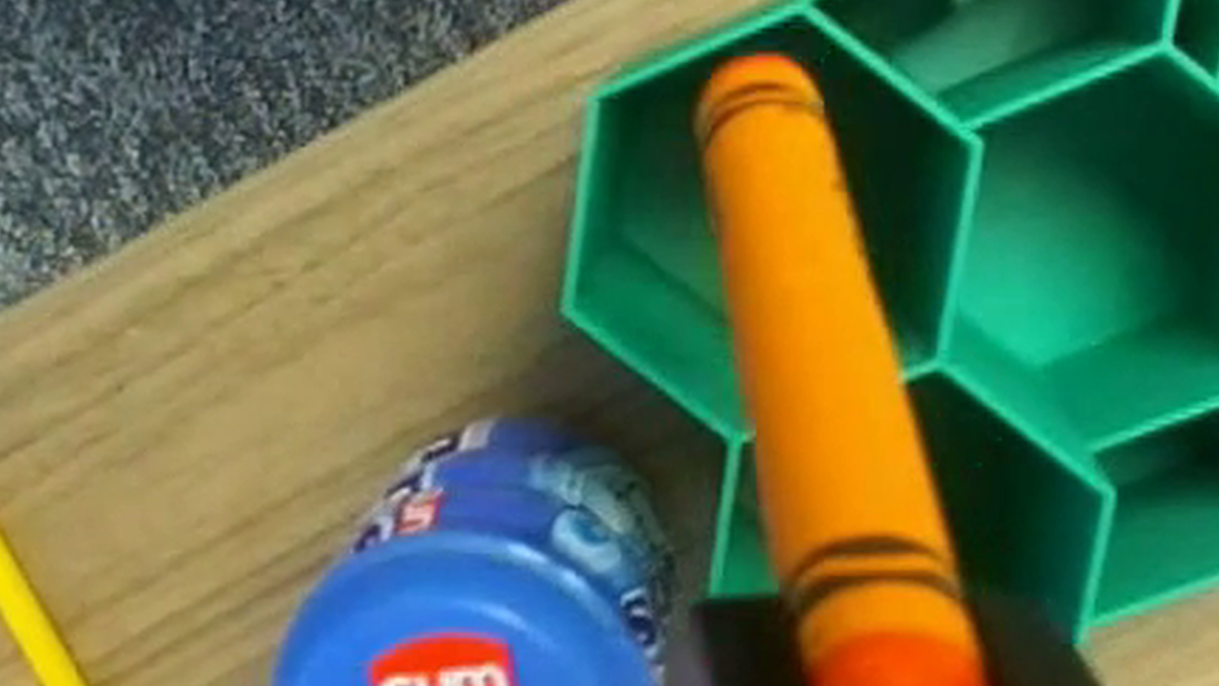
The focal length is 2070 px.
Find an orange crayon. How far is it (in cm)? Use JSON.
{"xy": [862, 549], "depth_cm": 16.5}
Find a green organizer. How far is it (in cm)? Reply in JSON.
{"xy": [1200, 351], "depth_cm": 33.8}
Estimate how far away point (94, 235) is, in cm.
117.0
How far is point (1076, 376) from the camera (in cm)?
34.6
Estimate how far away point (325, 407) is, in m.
0.388
